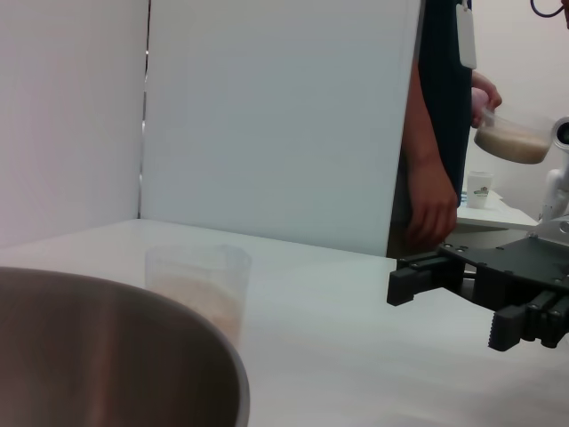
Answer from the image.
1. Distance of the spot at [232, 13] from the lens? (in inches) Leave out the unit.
30.6
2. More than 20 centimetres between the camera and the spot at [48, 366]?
Yes
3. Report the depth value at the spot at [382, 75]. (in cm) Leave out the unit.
73.0
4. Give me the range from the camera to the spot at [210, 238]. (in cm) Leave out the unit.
77.1
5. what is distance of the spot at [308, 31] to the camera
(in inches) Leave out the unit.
29.5
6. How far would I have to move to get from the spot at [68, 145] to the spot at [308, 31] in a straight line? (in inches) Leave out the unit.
13.9
